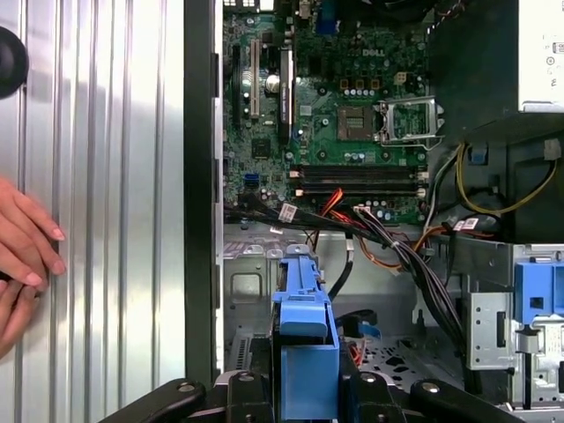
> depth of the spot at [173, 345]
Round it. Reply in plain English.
Looks like 41 centimeters.
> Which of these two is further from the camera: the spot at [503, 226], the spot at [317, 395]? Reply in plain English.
The spot at [503, 226] lies farther out.
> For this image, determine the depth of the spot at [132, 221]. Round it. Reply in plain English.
41 centimeters from the camera.
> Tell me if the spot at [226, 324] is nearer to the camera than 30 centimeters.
no
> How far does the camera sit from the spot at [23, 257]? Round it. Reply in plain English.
Looks like 37 centimeters.
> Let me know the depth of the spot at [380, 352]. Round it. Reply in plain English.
It's roughly 40 centimeters from the lens.
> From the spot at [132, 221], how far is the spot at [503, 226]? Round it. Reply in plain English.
Around 45 centimeters, point to point.
